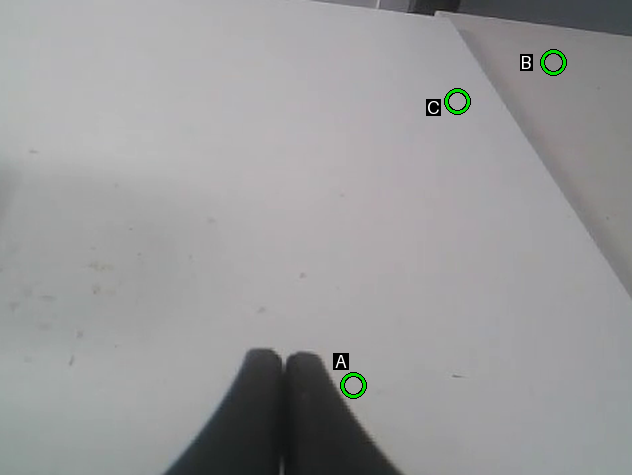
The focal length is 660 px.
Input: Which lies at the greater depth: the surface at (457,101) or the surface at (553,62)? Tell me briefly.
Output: The surface at (553,62), I'd say.
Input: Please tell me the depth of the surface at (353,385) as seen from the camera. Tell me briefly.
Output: Maybe 0.322 meters.
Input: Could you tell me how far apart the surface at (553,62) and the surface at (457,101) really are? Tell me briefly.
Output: roughly 0.166 meters
